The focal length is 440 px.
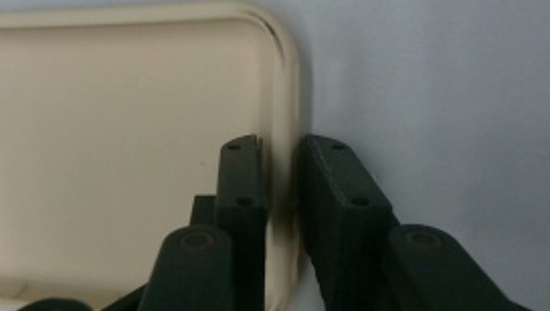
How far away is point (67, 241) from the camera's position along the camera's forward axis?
0.432 feet

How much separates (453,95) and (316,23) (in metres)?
0.04

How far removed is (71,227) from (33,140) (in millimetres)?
29

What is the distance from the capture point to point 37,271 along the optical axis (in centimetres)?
13.6

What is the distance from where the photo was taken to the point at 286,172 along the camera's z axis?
0.322 ft

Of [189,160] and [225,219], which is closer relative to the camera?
[225,219]

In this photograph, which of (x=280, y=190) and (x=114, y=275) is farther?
(x=114, y=275)

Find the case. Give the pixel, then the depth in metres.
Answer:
[69, 150], 0.125 metres

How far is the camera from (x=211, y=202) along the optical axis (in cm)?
8.7

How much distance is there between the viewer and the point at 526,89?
0.10m

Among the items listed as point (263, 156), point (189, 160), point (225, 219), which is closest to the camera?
point (225, 219)

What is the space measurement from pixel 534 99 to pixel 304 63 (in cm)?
5.3

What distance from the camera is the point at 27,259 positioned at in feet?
0.45

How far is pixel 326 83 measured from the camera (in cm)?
10.9

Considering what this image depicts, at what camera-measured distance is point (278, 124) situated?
0.11 metres

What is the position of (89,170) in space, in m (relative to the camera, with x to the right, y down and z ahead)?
(-0.054, 0.004, 0.125)

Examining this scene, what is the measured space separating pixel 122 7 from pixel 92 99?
0.090ft

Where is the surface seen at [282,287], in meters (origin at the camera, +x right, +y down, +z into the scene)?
(0.002, 0.034, 0.115)
